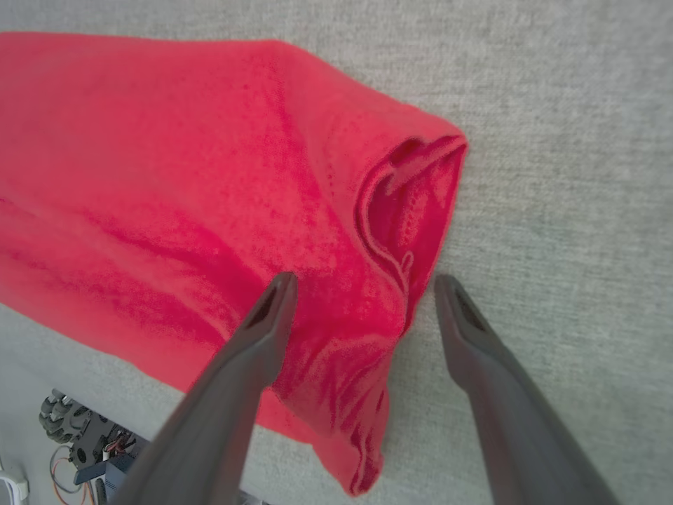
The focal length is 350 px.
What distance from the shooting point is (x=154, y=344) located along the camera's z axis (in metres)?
0.149

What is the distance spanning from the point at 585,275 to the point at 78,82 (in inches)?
7.83

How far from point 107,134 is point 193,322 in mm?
84

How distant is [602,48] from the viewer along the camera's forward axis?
0.264 feet

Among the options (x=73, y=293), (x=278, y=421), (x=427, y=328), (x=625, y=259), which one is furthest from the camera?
(x=73, y=293)

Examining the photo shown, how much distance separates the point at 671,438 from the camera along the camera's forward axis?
85mm

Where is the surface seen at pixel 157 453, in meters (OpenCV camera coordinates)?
(-0.029, 0.033, 0.056)

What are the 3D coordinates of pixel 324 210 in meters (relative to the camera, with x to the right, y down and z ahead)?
(-0.004, -0.014, 0.113)

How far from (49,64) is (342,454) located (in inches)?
8.03

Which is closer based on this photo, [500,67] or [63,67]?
[500,67]

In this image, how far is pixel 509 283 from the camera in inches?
3.77

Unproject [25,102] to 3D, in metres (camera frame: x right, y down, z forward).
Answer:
(-0.144, -0.069, 0.158)

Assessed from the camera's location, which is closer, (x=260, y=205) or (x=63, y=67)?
(x=260, y=205)

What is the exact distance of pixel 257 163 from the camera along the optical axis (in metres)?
0.120

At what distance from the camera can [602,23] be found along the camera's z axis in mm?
80

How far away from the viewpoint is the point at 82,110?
0.477 ft

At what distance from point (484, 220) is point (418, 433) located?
7.5 cm

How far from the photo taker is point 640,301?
0.084 metres

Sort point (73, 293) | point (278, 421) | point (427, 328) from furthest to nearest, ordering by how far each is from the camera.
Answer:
point (73, 293)
point (278, 421)
point (427, 328)

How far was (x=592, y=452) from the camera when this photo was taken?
9.4 cm

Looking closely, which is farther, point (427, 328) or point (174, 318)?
point (174, 318)

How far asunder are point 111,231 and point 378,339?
12.1 cm

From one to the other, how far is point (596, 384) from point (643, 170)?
58 mm
